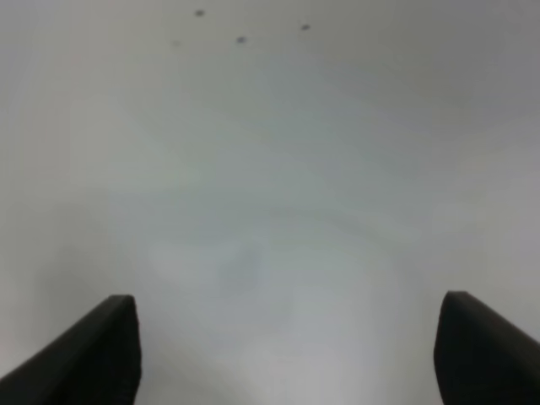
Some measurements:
Estimate the camera's range to the point at (443, 143). (in inches) Reply in plain English.
The estimated depth of the point at (443, 143) from the camera is 9.5 inches.
how far is the point at (228, 256) from the point at (137, 41) in real life
(in inches) Reply in plain English.
The actual distance between the point at (137, 41) and the point at (228, 256) is close to 4.2 inches.
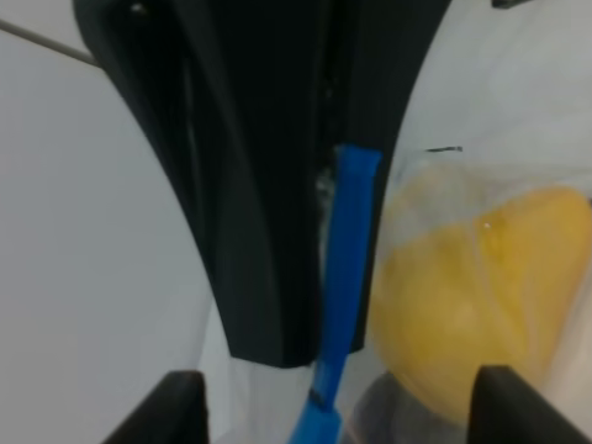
Estimate the camera's range to the point at (61, 220). (in inches) Reply in plain English.
The estimated depth of the point at (61, 220) from the camera is 19.4 inches.
how far is the point at (69, 78) from the point at (61, 220) in real life
(in inches) Reply in plain English.
The actual distance between the point at (61, 220) and the point at (69, 78) is close to 4.2 inches.
